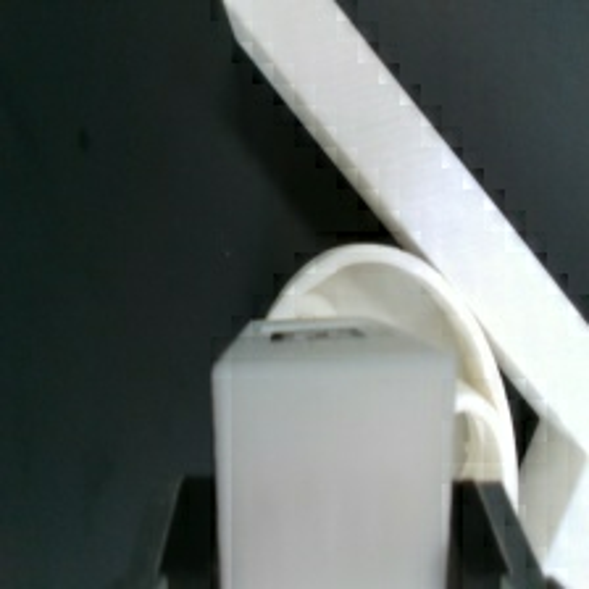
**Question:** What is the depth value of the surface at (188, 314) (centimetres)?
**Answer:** 17 cm.

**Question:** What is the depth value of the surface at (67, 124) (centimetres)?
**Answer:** 17 cm.

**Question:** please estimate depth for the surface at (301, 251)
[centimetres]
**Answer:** 17 cm.

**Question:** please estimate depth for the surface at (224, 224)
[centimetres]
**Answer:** 17 cm.

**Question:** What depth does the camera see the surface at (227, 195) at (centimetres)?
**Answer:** 17 cm.

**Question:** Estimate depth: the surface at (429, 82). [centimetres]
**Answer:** 17 cm.

